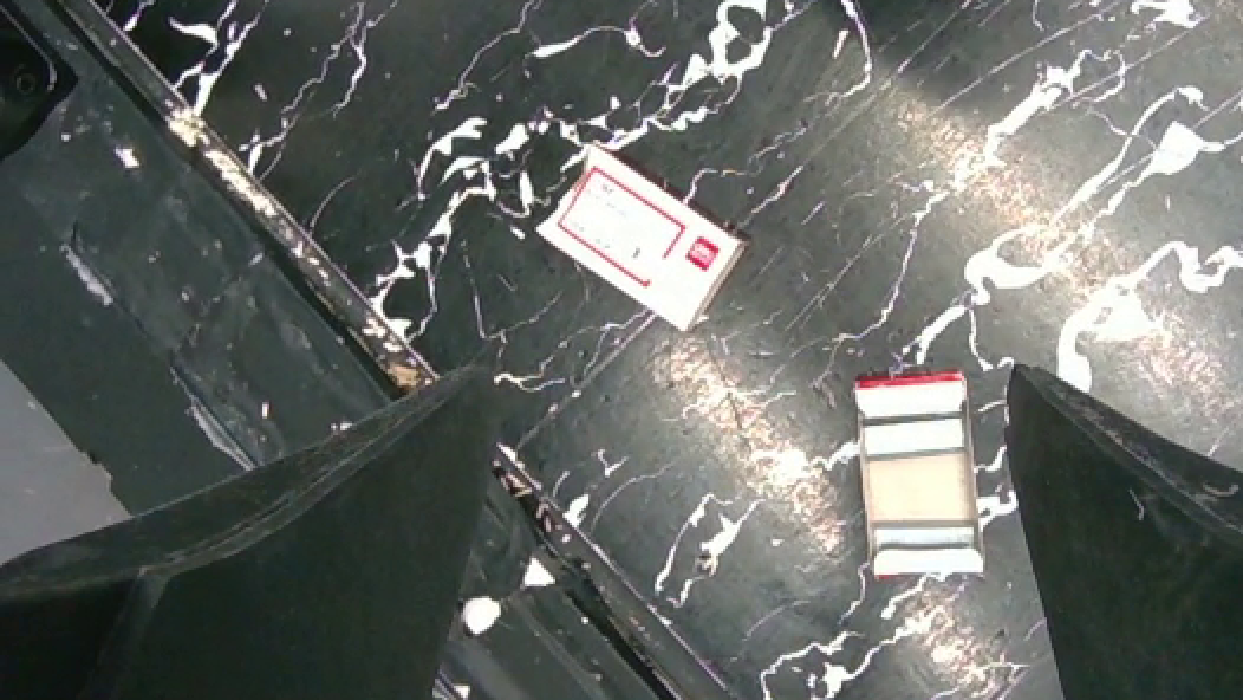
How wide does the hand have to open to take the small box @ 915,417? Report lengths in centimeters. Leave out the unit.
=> 4.0
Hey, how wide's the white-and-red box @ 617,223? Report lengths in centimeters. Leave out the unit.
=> 3.8
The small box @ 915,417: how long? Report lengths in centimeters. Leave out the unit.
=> 6.8
